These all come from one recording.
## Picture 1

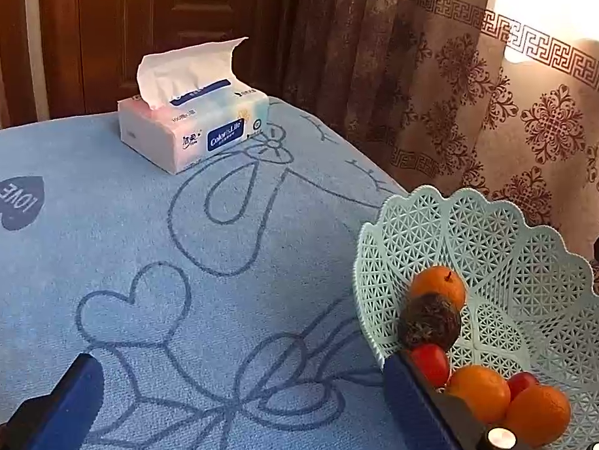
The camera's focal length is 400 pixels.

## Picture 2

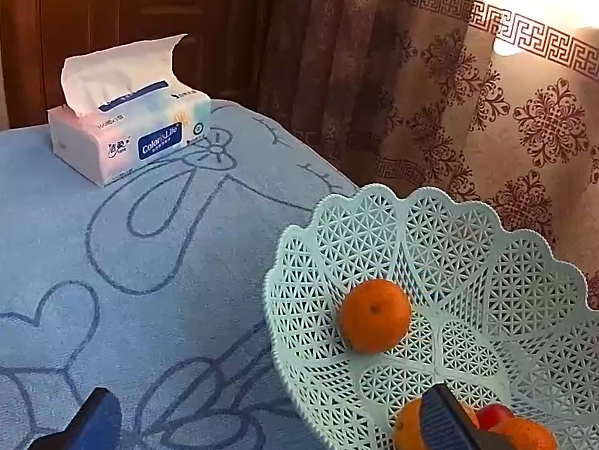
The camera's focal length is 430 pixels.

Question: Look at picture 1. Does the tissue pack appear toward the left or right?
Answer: left

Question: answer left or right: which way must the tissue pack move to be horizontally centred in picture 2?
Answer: right

